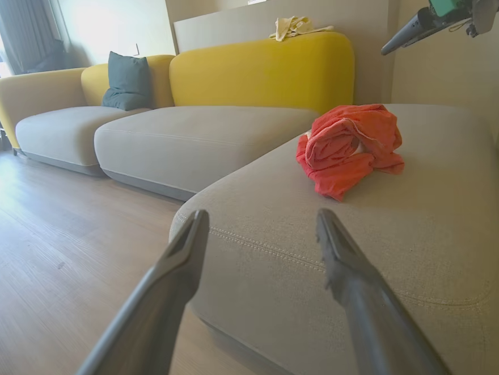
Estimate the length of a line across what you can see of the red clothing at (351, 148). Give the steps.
Real size ≈ 18.0 cm
Endpoints: (304, 170), (397, 127)
Apparent size = √((397 − 304)² + (170 − 127)²) = 102 px
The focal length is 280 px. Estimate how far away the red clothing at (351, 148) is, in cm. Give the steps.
Depth = focal length × real size ÷ apparent size = 280 × 18.0 ÷ 102 = 49.4 cm
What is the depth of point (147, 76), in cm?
168.9
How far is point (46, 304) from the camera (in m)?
0.79
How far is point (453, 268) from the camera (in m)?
0.33
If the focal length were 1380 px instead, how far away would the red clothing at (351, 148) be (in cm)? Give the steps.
Depth = focal length × real size ÷ apparent size = 1380 × 18.0 ÷ 102 = 243.5 cm
